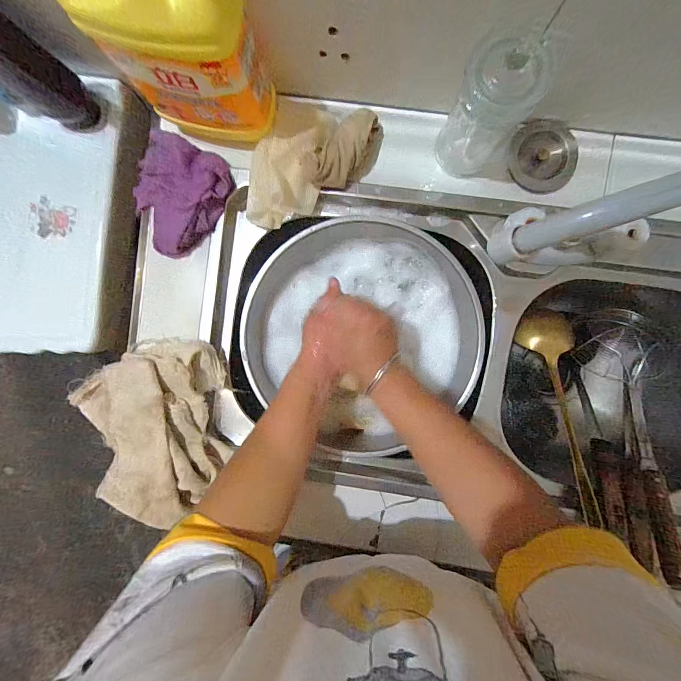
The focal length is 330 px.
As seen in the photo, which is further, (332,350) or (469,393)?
(469,393)

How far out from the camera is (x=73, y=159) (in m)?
0.469

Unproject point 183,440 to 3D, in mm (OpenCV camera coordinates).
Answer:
(-201, 129, 427)

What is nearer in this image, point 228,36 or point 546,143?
point 228,36

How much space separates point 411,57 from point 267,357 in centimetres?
45.8

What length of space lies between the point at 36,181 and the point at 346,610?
66.0 centimetres

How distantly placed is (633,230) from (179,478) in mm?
591

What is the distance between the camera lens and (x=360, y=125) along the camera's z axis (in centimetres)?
39.4

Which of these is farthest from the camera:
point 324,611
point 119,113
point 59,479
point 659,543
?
point 59,479

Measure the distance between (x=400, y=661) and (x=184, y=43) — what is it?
1.613 ft

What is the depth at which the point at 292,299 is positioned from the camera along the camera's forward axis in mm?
522

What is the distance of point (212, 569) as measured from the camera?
10.00 inches

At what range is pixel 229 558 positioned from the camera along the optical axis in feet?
0.881

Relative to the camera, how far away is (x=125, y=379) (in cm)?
42.0

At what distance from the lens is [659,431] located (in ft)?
1.609

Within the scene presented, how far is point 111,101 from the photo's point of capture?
0.457 meters

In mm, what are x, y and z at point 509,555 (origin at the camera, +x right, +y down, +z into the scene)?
(142, 181, 280)

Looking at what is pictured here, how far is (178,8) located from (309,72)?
21.4 centimetres

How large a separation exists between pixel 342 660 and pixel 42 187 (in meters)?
0.660

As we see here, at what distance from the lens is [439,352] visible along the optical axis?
0.501 m

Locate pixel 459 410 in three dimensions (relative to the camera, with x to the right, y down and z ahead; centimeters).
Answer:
(16.2, 9.6, 45.6)

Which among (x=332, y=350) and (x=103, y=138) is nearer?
(x=332, y=350)

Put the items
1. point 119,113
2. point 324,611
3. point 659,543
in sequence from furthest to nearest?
1. point 119,113
2. point 659,543
3. point 324,611
